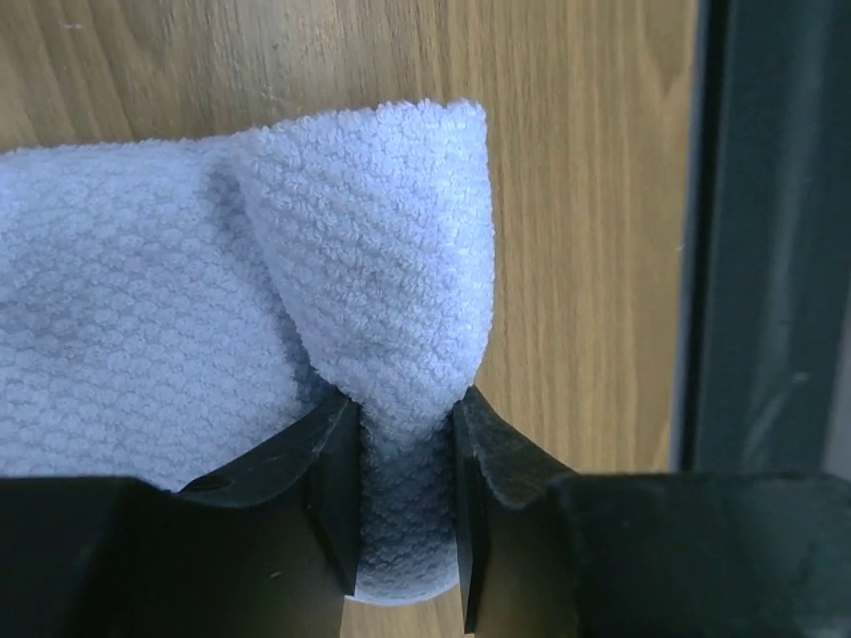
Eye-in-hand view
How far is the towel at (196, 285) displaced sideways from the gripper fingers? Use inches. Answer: Left: 1.8 inches
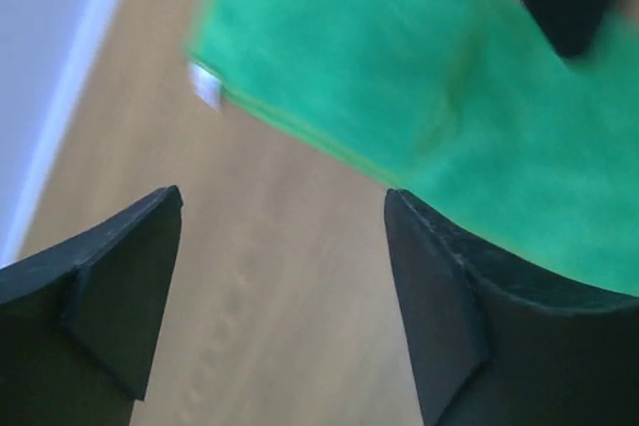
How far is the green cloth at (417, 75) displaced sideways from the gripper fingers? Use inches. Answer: Right: 3.3 inches
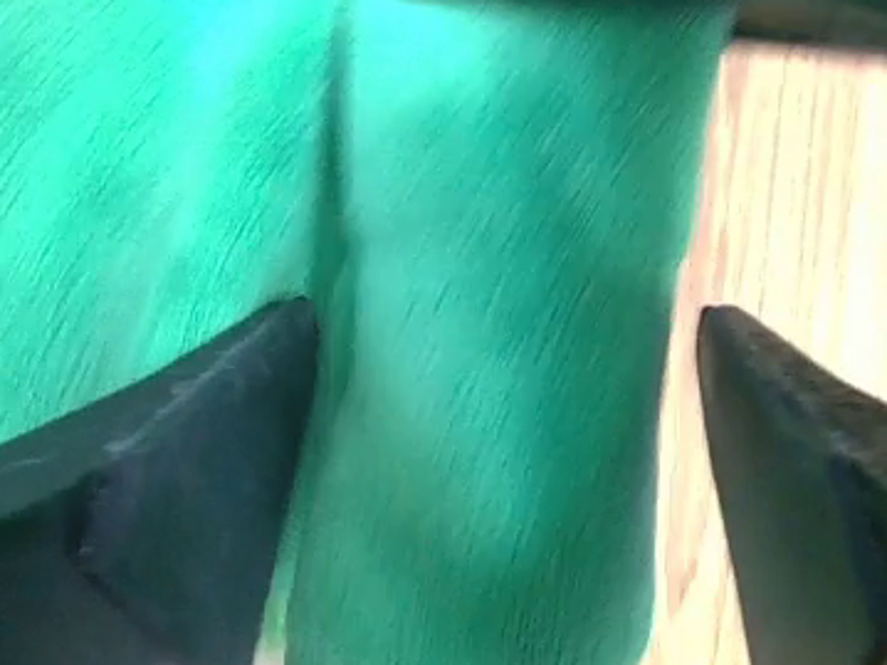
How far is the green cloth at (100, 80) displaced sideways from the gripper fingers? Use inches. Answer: Left: 2.1 inches
